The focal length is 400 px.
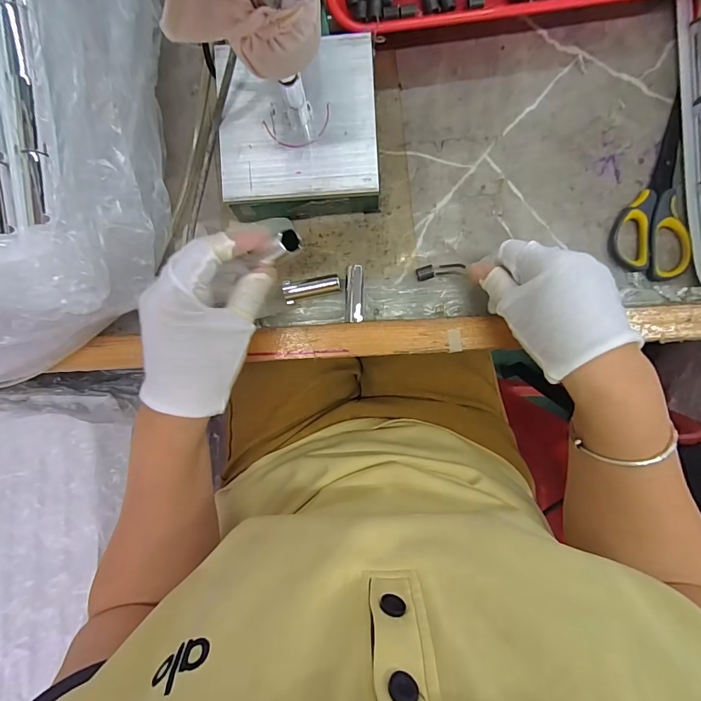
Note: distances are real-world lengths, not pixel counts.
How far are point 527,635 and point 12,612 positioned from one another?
0.50m

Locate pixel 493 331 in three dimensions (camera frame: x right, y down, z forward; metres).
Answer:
(0.119, -0.016, 0.337)

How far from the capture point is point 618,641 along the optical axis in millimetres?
180

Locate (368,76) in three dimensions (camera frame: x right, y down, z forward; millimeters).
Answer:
(13, -207, 301)

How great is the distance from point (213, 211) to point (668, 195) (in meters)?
0.39

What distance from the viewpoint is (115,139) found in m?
0.26

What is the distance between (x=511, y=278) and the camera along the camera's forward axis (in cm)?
29.6

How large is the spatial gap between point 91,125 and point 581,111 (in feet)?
1.26

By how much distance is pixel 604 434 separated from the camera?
268 millimetres

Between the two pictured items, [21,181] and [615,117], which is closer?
[21,181]

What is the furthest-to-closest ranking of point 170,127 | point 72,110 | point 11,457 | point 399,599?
point 11,457 > point 170,127 > point 72,110 > point 399,599

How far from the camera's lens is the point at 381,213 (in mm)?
355

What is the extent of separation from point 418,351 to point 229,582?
0.692ft

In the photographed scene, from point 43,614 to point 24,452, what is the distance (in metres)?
0.17

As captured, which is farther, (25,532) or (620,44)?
(25,532)

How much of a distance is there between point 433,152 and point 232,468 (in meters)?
0.37

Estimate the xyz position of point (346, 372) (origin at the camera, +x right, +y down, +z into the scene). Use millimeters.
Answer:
(-5, 25, 468)

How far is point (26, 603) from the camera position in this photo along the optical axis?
0.41m

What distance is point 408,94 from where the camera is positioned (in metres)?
0.35

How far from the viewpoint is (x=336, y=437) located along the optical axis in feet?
1.33

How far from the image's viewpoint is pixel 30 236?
0.25 m

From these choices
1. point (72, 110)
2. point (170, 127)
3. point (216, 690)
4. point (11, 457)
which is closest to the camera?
point (216, 690)
